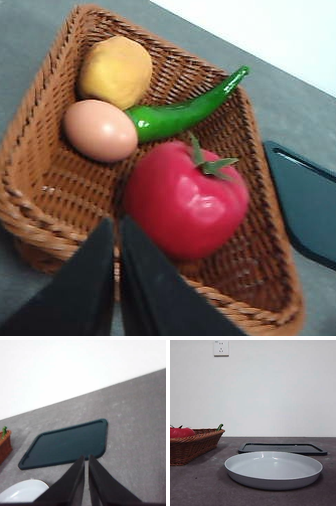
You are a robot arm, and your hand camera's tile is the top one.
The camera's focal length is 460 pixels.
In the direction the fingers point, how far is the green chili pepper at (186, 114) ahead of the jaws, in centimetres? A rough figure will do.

29 centimetres.

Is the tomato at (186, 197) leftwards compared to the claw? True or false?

False.

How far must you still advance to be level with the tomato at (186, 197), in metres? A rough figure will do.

0.14 metres.

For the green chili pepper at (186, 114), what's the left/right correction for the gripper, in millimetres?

63 millimetres to the right.

